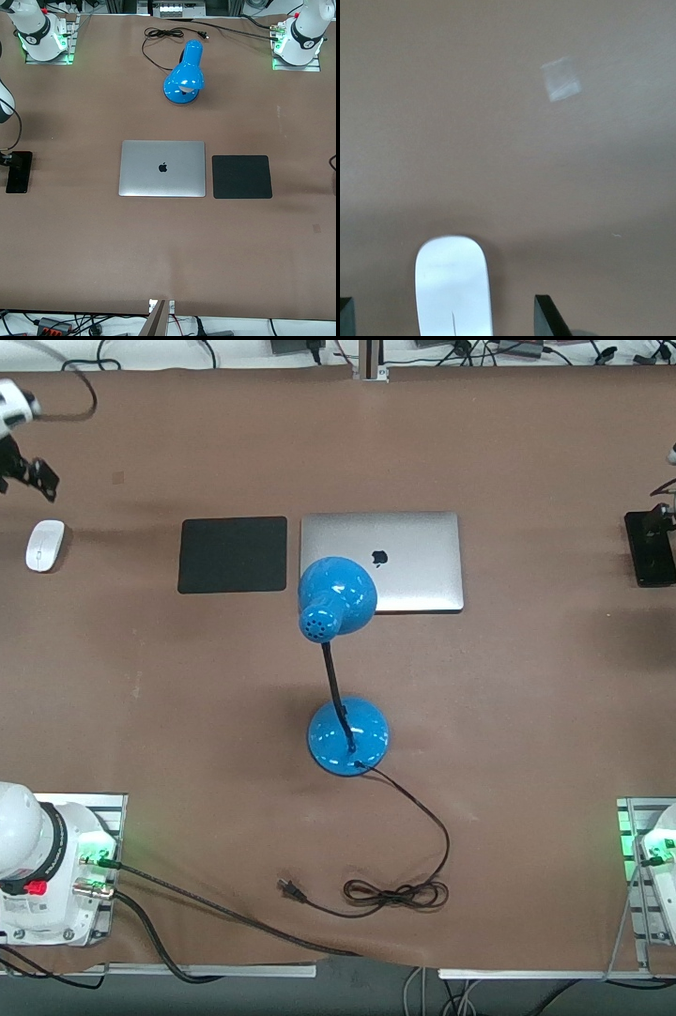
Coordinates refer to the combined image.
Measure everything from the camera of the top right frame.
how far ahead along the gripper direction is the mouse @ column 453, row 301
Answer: 3.4 in ahead.
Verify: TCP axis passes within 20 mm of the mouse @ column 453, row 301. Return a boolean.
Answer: false
